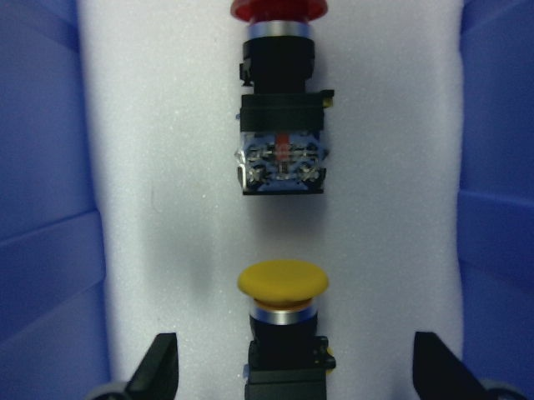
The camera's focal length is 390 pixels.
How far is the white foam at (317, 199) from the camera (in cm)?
18.2
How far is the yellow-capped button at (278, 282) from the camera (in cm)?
16.9
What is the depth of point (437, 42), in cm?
17.5
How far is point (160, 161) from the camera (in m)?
0.179
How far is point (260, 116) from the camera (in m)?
0.148
